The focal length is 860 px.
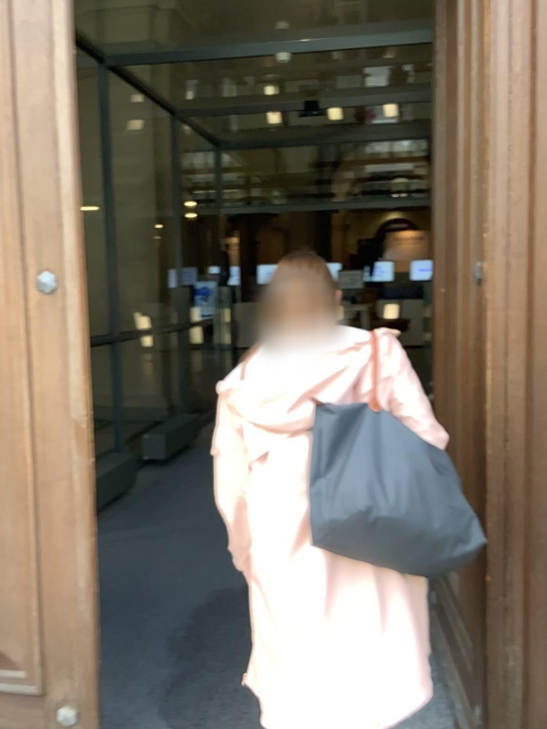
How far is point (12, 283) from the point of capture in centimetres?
244

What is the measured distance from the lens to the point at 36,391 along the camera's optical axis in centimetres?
244

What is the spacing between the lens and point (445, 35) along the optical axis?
283cm

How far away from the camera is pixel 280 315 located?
2.10 m

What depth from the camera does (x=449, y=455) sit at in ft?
8.00

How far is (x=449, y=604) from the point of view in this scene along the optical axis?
251 cm

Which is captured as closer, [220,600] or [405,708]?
[405,708]

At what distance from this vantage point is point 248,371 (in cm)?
194

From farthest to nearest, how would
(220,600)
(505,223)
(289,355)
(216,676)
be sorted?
(220,600), (216,676), (505,223), (289,355)

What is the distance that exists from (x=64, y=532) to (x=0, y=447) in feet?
1.01

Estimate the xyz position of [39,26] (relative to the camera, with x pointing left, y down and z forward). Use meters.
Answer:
(0.63, -0.91, 2.34)

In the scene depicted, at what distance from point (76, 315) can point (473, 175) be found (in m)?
1.13

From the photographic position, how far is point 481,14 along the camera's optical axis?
218cm

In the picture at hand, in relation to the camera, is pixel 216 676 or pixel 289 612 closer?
pixel 289 612

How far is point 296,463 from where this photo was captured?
72.5 inches

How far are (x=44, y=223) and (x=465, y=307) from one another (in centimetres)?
118

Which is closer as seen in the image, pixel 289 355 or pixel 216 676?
pixel 289 355

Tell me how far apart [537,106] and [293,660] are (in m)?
1.43

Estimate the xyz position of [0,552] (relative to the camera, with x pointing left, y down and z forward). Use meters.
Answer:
(0.80, 0.55, 2.51)

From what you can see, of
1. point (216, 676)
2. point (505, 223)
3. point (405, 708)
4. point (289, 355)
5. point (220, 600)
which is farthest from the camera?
point (220, 600)

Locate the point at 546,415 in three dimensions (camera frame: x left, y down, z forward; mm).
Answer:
(-691, 131, 2207)

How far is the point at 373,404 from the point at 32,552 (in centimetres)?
120

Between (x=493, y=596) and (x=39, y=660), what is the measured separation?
1319 millimetres
